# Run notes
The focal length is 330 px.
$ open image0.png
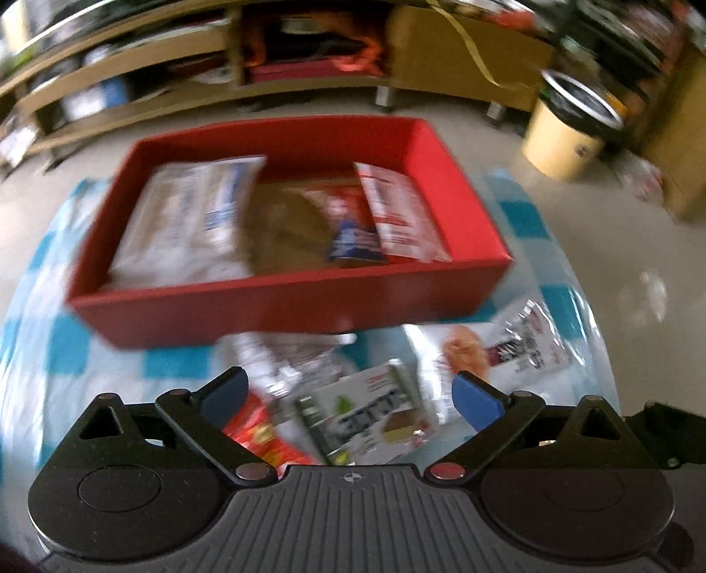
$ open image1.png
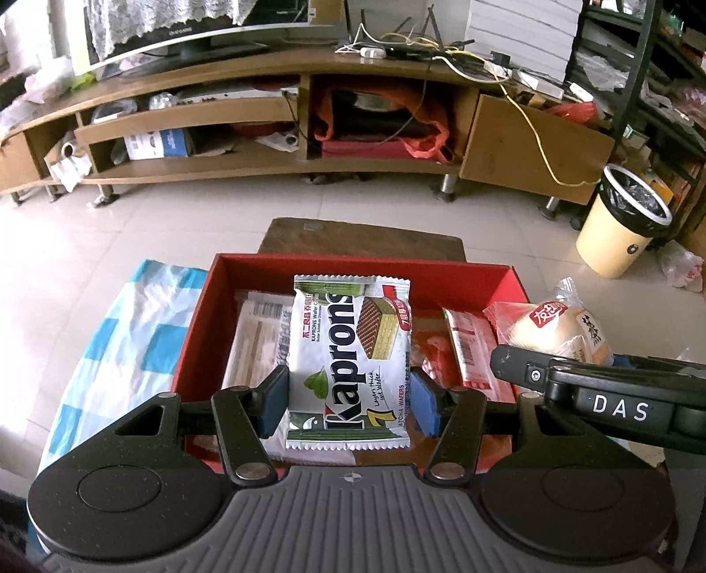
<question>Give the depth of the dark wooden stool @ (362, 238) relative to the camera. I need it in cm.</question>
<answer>44.1</answer>
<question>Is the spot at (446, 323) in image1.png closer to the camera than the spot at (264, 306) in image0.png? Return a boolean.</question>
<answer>false</answer>
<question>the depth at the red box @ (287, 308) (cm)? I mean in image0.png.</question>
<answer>18.9</answer>
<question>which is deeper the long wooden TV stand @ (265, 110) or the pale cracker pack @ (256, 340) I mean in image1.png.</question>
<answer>long wooden TV stand</answer>
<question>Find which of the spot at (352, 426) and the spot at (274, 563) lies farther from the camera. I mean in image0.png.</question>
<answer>spot at (352, 426)</answer>
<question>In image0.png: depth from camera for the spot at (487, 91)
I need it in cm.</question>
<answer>71.7</answer>
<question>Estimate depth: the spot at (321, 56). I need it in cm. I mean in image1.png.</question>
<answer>64.3</answer>
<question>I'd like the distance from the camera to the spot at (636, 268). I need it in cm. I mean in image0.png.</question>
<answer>70.0</answer>
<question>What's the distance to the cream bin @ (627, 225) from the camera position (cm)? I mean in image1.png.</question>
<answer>64.2</answer>
